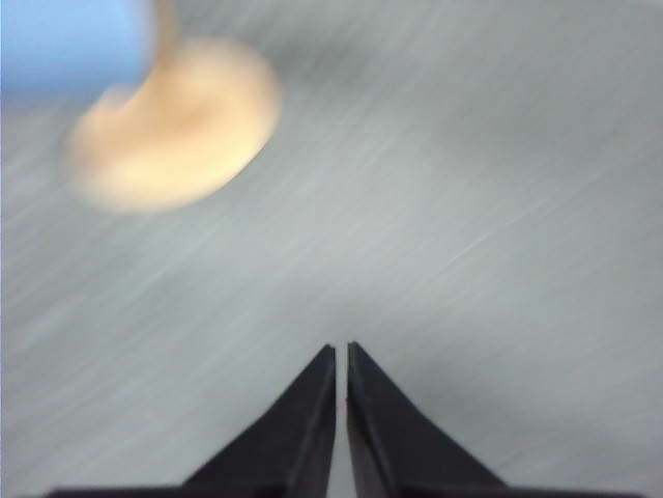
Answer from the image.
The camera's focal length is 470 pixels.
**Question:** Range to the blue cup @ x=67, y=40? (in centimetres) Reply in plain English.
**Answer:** Its depth is about 25.2 centimeters.

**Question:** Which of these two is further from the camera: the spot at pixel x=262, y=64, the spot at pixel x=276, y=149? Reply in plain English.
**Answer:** My answer is the spot at pixel x=262, y=64.

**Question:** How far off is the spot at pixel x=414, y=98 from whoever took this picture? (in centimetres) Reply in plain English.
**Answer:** Somewhere near 42.1 centimeters.

